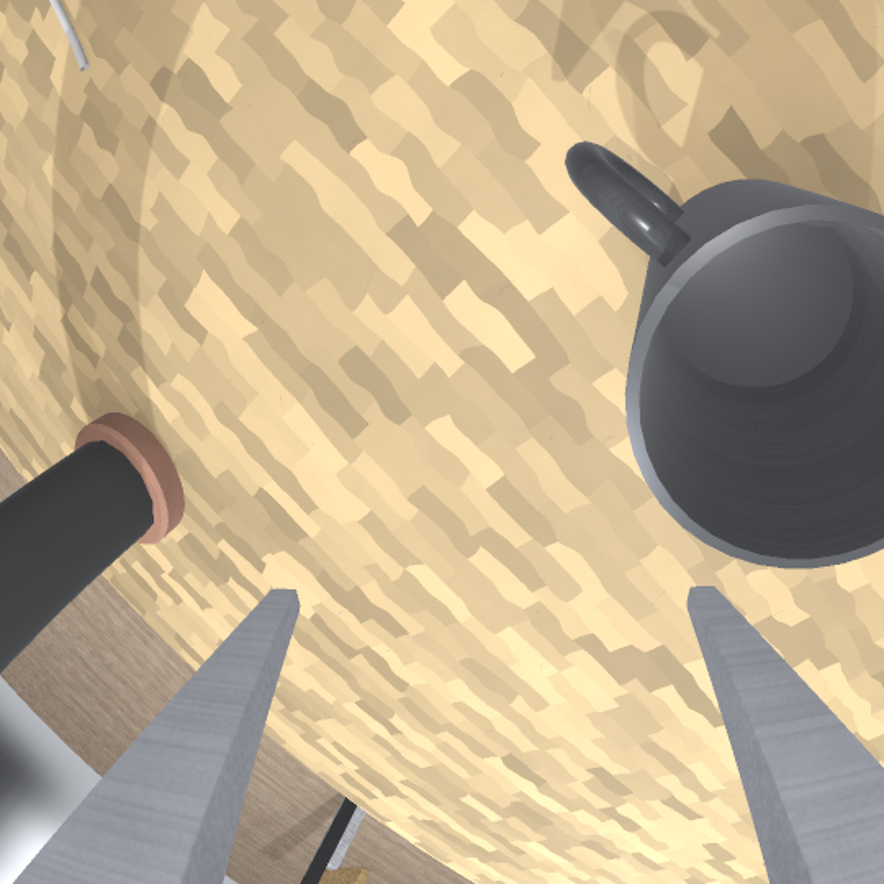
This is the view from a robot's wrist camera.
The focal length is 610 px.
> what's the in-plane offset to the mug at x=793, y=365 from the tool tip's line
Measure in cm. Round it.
right by 12cm and up by 0cm
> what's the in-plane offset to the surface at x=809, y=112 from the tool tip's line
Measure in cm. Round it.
right by 11cm and up by 10cm
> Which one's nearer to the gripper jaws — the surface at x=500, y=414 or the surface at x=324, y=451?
the surface at x=500, y=414
